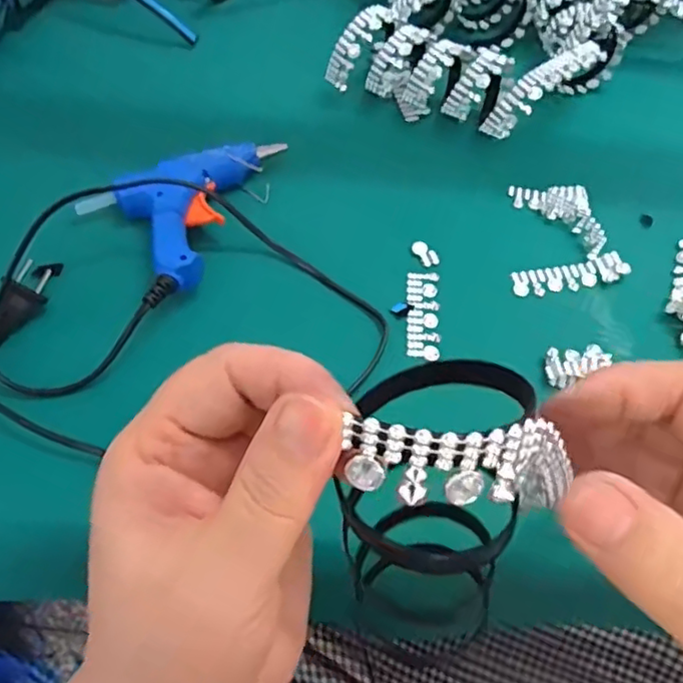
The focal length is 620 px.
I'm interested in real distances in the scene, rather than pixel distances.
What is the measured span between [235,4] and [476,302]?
367mm

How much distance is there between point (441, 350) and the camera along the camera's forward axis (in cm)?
38.5

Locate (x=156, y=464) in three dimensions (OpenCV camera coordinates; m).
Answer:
(-0.047, 0.031, 0.157)

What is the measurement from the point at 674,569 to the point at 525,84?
39.1cm

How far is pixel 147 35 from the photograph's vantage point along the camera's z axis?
0.534 metres

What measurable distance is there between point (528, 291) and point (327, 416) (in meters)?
0.301

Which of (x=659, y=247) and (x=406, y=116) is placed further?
(x=406, y=116)

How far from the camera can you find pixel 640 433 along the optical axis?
0.180 metres

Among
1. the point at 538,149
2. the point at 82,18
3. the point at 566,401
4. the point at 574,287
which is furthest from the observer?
the point at 82,18

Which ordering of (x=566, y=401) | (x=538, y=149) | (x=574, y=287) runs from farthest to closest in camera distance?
(x=538, y=149), (x=574, y=287), (x=566, y=401)

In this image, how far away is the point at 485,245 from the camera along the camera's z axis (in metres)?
0.431

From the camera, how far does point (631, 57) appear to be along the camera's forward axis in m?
0.527

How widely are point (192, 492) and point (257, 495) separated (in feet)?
0.075

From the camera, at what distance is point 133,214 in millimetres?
414

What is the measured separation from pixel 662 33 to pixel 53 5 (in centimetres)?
53.4

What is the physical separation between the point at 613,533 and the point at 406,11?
0.461 m

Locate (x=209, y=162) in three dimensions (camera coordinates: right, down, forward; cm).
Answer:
(-9.2, -12.4, 43.3)

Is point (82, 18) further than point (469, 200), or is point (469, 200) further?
point (82, 18)

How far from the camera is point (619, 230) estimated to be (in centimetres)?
43.9

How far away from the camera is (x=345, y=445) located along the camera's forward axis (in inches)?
5.81

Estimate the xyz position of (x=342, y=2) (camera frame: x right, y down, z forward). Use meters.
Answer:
(0.000, -0.300, 0.552)

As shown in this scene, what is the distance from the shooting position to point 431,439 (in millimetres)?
142

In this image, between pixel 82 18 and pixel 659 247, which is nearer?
pixel 659 247
